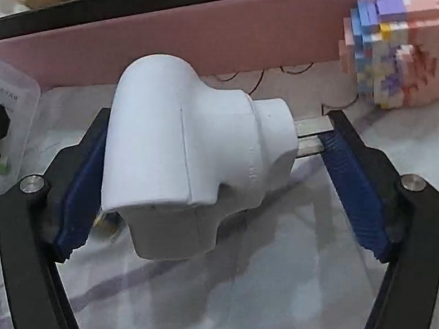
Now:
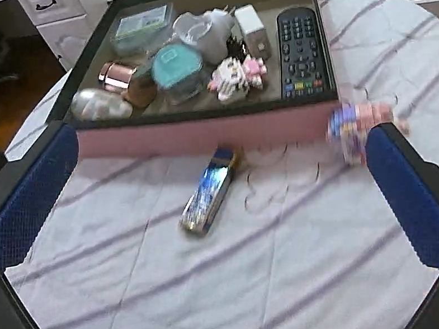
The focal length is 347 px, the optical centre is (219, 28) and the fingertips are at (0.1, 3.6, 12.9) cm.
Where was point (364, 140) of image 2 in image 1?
[410, 62]
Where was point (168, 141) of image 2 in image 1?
[76, 54]
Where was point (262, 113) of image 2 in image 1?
[223, 2]
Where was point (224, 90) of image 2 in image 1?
out of view
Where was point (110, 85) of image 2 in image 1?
out of view
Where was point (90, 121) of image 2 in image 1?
out of view
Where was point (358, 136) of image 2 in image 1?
[399, 57]
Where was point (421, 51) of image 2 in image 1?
out of view
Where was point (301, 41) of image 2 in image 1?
out of view
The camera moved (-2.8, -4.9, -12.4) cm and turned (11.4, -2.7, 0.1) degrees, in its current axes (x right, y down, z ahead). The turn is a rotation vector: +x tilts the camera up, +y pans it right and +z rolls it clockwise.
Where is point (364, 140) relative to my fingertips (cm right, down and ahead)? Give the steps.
Same point in image 1: (410, 62)
Lens distortion: noticeable, but triangulation still works here
Corrected for the turn = (410, 62) rotated by (-11.4, 2.7, -0.1) degrees = (441, 136)
Disparity in x = 441 - 364 = 77 px
Pixels from centre = 441 - 219 = 222 px
Depth = (focal length · move right - pixels from centre · move ahead) / disparity = (347 · (-2.8) - 222 · (-12.4)) / 77 = (-971.6 - (-2752.8)) / 77 = 1781.2 / 77 = 23.1 cm
Right of the camera ≈ 10.8 cm
Down from the camera ≈ 8.3 cm
From the fingertips = (right, down, depth) - fingertips = (10.8, 8.3, 23.1) - (0.1, 3.6, 12.9) = (10.7, 4.7, 10.2) cm
Between the fingers? no
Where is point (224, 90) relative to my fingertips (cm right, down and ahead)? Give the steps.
Same point in image 1: out of view, so can't triangulate
Depth ≈ 32.0 cm
Right of the camera = (x - centre x) · depth / focal length = (224 - 219) · 32.0 / 347 = 0.5 cm
Down from the camera = (y - centre y) · depth / focal length = (90 - 28) · 32.0 / 347 = 5.7 cm
From the fingertips = (right, down, depth) - fingertips = (0.5, 5.7, 32.0) - (0.1, 3.6, 12.9) = (0.4, 2.1, 19.1) cm
Between the fingers? no
